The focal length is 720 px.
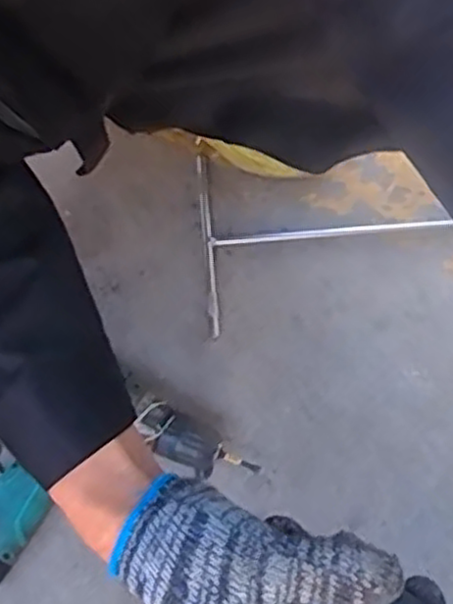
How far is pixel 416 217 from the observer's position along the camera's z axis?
0.703 m

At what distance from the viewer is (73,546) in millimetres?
618

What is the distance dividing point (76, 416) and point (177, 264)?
1.123 ft

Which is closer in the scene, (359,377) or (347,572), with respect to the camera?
(347,572)

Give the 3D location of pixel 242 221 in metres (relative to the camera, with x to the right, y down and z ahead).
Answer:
(0.016, -0.079, 0.712)

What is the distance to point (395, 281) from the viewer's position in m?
0.683

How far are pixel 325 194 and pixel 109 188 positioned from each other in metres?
0.214

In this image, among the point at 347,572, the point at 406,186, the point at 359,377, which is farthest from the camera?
the point at 406,186

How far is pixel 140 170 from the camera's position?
729 mm

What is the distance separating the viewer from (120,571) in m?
0.332

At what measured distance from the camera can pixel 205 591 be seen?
12.23 inches

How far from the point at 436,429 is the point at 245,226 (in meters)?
0.260

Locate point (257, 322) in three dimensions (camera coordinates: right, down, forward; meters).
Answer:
(0.029, 0.019, 0.669)

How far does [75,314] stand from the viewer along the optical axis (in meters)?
0.397

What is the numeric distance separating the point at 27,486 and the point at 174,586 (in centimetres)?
28.8

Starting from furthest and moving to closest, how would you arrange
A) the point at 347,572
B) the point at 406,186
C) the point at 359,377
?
the point at 406,186 > the point at 359,377 > the point at 347,572

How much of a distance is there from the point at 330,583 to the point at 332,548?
14 millimetres

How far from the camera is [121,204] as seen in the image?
2.326ft

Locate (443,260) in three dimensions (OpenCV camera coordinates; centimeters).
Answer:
(20.7, -4.0, 68.7)

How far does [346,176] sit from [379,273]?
0.110 meters
